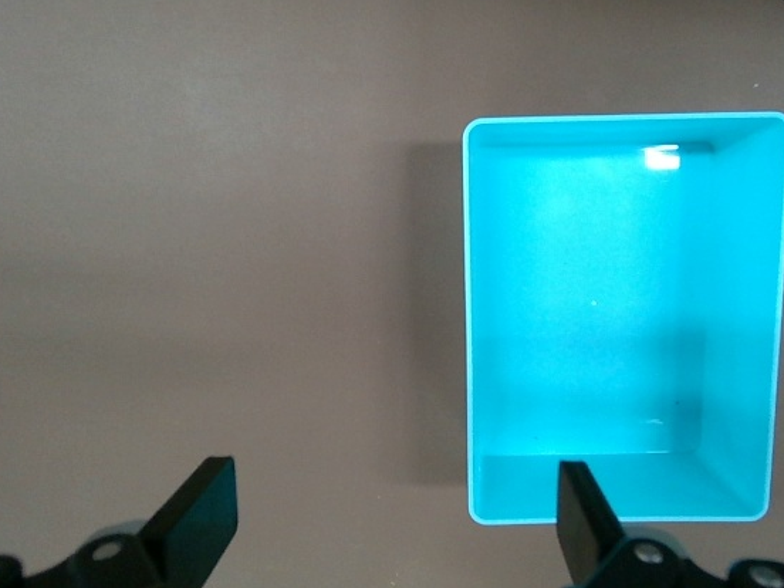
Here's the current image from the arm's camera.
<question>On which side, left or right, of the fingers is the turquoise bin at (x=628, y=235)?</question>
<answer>Right.</answer>
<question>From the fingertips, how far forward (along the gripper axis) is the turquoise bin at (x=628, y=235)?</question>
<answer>0.351 m.</answer>
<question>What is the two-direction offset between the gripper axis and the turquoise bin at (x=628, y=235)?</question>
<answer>Right by 0.190 m; up by 0.055 m.</answer>
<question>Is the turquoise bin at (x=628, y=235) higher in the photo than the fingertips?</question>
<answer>Yes.</answer>
